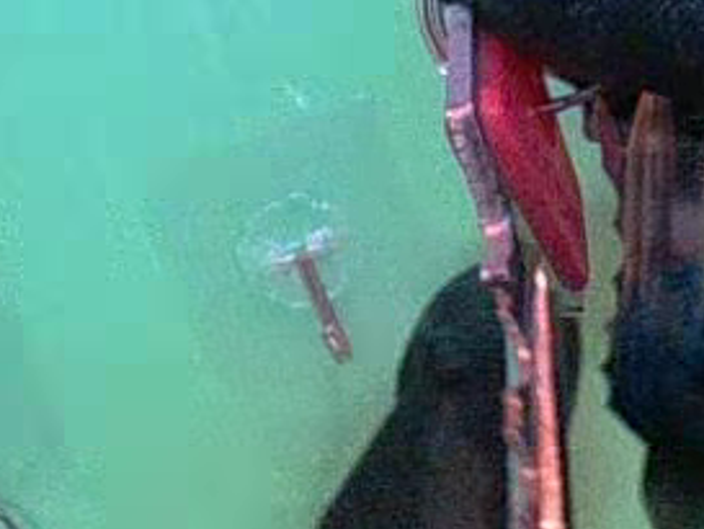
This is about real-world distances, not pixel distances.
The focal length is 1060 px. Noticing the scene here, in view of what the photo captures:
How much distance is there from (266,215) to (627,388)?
6.06 inches

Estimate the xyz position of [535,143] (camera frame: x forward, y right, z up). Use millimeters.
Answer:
(86, 15, 10)

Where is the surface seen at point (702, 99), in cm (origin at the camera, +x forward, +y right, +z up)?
(7.4, 2.6, 1.2)

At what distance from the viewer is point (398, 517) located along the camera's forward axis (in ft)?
0.23

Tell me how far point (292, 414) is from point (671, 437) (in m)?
0.17

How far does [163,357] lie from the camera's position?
0.24m

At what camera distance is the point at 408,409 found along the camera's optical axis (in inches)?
3.21

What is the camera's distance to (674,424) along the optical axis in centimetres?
8.2

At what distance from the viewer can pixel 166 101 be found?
225mm

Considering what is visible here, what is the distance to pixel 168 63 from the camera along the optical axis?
0.734 feet

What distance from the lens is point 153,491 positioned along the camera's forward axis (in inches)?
9.69

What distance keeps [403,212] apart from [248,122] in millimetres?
38

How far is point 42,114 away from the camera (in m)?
0.23

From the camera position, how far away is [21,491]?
0.24 meters

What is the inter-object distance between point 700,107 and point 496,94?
0.65 inches

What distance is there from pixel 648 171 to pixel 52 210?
0.17m

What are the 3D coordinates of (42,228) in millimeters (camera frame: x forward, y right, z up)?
(231, -63, 8)

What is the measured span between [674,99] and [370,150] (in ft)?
0.51
